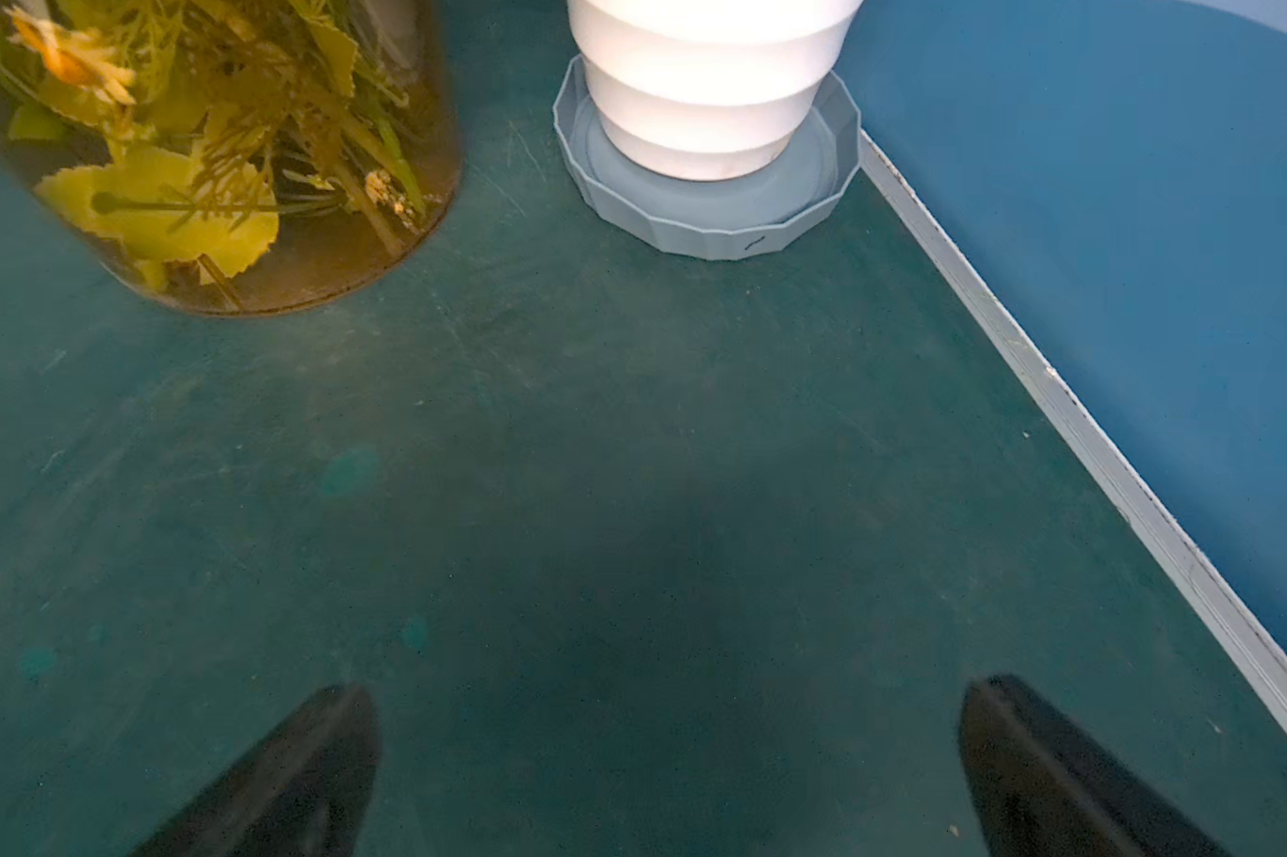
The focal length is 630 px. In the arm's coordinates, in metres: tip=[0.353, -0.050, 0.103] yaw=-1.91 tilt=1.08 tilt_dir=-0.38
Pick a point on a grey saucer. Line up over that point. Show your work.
Grey saucer: at (715, 213)
Where the gripper would land: (644, 803)
Error right in the picture ~ 0.029 m
Error up in the picture ~ 0.204 m
Picture right, in the arm's axes = (cos(yaw), sin(yaw)) = (cos(-1.91), sin(-1.91)) = (-0.333, -0.943)
Picture up, in the arm's axes = (-sin(yaw), cos(yaw)) = (0.943, -0.333)
Move = error right * picture right + error up * picture up = 0.029 * (-0.333, -0.943) + 0.204 * (0.943, -0.333) = (0.183, -0.095) m
Target = tip + move = (0.353, -0.050) + (0.183, -0.095) = (0.536, -0.145) m
Length of the move = sqrt(0.183**2 + (-0.095)**2) = 0.206 m
Lined up before the move (within 0.02 m)? 0.206 >= 0.02, so no
